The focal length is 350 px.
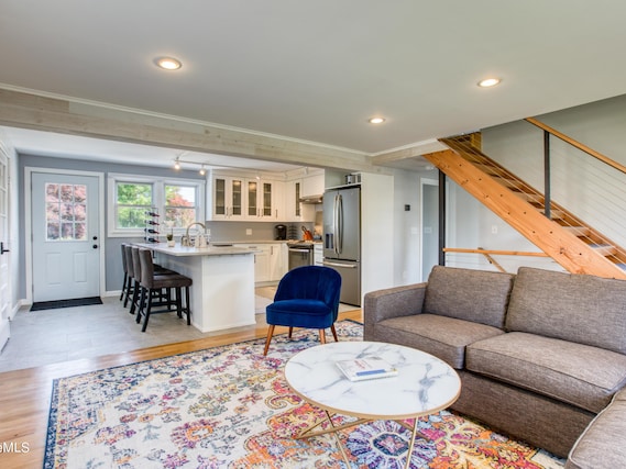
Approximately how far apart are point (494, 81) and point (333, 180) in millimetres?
3294

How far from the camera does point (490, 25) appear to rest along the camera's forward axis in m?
2.06

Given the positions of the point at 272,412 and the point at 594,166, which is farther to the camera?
the point at 594,166

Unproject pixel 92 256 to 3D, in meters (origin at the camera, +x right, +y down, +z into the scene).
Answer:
(-3.80, 0.38, 5.90)

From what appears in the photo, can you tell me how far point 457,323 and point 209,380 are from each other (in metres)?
1.92

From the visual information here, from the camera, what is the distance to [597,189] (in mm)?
4048

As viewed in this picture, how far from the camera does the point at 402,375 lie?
1.73 metres

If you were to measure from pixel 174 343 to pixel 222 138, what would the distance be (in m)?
2.25

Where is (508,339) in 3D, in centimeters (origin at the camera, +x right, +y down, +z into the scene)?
(121, 66, 224)

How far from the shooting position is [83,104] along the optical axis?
3.03 m

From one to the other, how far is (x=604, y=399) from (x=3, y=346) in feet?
15.4

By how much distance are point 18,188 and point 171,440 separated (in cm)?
531

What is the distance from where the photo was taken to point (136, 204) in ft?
20.9

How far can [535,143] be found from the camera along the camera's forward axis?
4572 mm

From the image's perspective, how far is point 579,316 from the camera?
2235 mm

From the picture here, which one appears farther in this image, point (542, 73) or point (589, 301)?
point (542, 73)

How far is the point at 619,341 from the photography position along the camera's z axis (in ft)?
6.82

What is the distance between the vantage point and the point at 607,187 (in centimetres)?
397

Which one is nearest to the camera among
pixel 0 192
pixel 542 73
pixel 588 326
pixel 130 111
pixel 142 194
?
pixel 588 326

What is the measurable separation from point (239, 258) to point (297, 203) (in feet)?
10.9

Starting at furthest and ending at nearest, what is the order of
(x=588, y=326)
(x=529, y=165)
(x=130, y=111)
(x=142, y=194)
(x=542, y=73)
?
(x=142, y=194) → (x=529, y=165) → (x=130, y=111) → (x=542, y=73) → (x=588, y=326)

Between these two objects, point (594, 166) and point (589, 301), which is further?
point (594, 166)

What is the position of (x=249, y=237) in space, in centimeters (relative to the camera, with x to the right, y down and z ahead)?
(-140, 7, 758)
